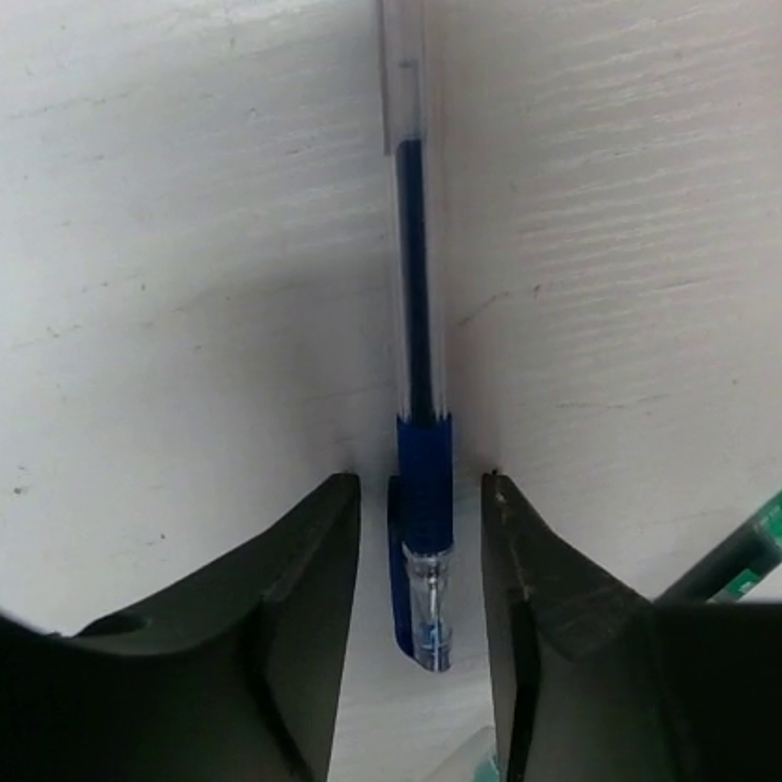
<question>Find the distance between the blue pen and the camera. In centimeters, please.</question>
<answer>14.3 cm</answer>
